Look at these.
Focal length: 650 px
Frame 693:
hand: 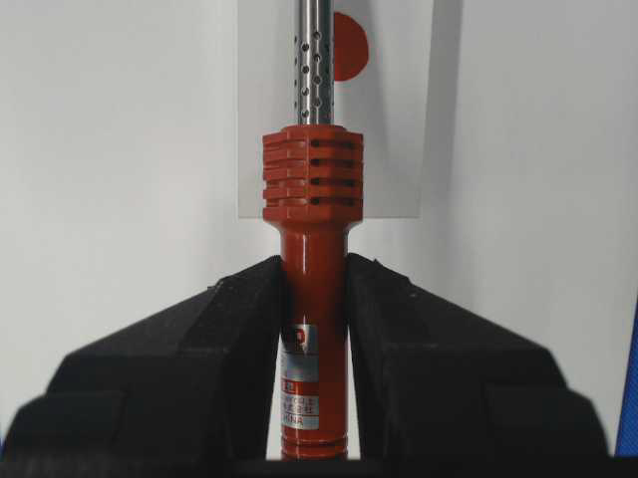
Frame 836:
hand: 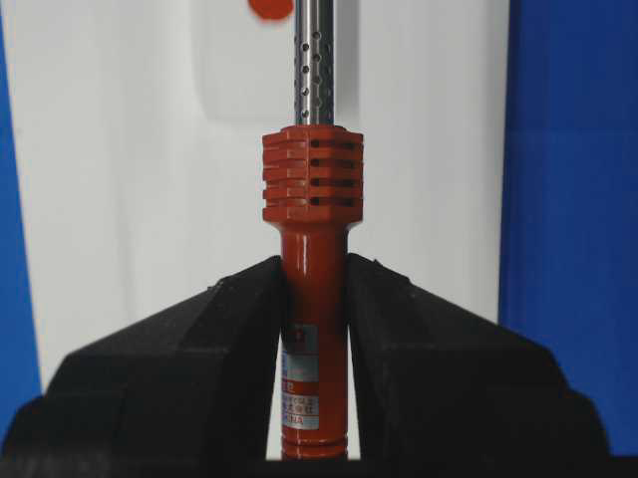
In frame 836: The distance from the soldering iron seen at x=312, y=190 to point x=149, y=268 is 17.1 cm.
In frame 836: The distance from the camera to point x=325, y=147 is 14.9 cm.
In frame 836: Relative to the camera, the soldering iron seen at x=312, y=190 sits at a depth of 14.7 cm.
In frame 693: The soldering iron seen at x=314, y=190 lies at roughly 14.7 cm from the camera.
